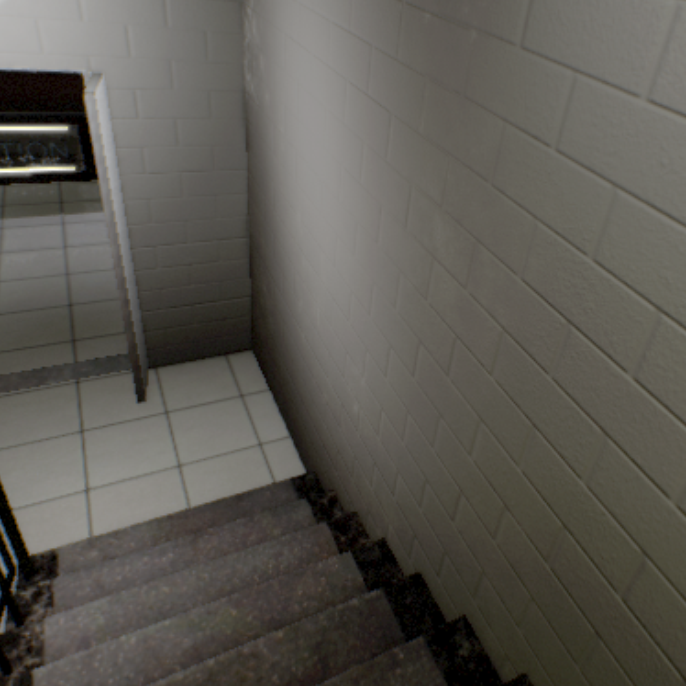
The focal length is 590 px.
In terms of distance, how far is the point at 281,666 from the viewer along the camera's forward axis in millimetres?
2132

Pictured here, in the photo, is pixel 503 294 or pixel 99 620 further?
pixel 99 620

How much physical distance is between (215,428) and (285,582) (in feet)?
5.90

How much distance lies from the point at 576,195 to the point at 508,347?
0.48 m

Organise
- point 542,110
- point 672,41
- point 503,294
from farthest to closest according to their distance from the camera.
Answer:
point 503,294 → point 542,110 → point 672,41

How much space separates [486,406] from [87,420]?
328 cm

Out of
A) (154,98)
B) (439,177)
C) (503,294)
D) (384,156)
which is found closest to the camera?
(503,294)

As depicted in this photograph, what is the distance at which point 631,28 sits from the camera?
3.17 ft

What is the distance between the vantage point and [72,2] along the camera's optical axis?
3143mm

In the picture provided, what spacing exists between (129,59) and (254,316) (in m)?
1.89

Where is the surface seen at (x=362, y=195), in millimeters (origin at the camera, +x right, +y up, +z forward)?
(86, 576, 2264)

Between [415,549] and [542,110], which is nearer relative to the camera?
[542,110]

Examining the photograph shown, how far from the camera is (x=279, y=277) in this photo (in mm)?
3675

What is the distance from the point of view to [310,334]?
129 inches

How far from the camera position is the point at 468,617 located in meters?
2.06

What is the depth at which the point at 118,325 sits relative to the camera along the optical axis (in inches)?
199

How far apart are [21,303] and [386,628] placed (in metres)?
4.26

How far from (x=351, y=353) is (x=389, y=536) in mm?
835

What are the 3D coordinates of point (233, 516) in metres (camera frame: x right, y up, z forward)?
(-0.57, -0.95, 3.44)

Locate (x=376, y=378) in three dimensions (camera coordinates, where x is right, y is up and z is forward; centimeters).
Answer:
(16, -14, 247)

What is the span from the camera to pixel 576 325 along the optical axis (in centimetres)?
126

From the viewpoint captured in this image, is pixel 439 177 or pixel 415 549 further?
pixel 415 549

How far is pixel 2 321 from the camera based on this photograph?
5018mm
